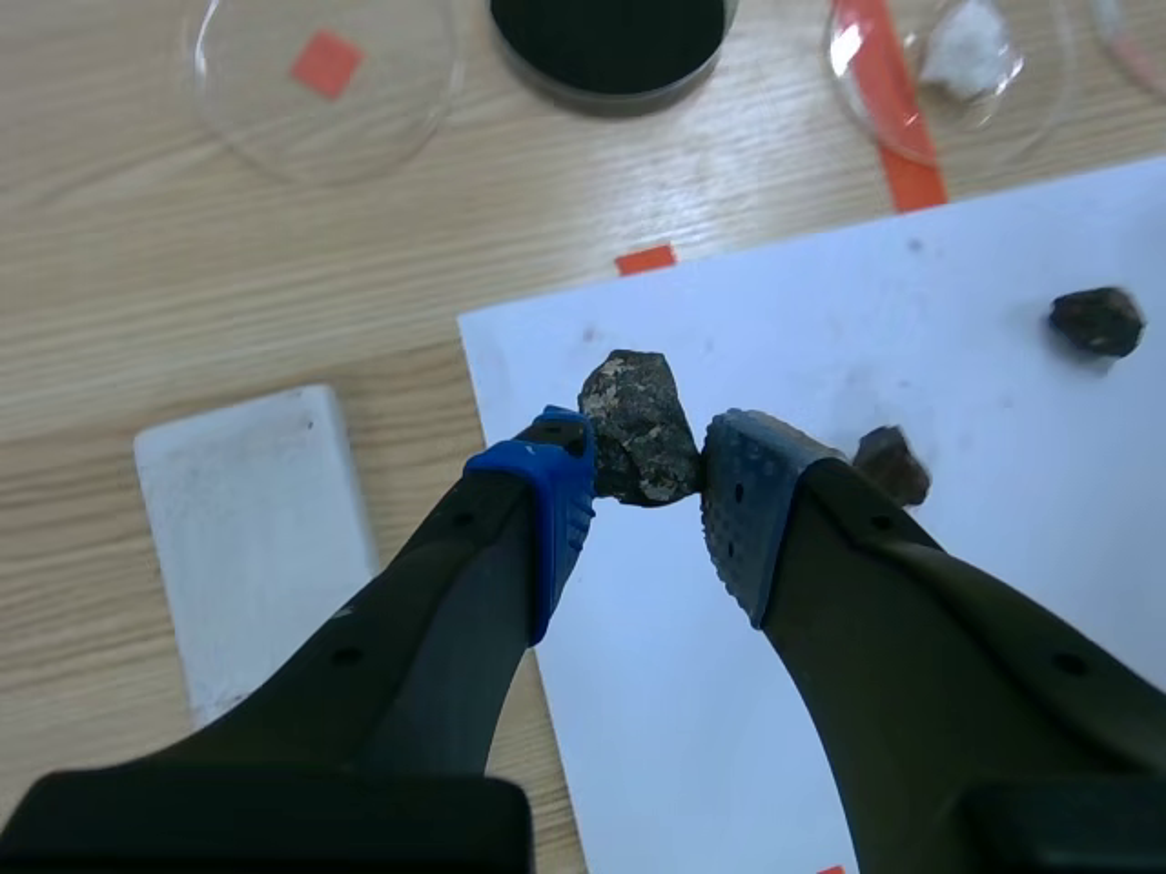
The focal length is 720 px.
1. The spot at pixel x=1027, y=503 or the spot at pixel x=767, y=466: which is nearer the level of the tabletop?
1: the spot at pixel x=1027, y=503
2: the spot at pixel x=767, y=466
1: the spot at pixel x=1027, y=503
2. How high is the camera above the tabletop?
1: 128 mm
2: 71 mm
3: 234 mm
3: 234 mm
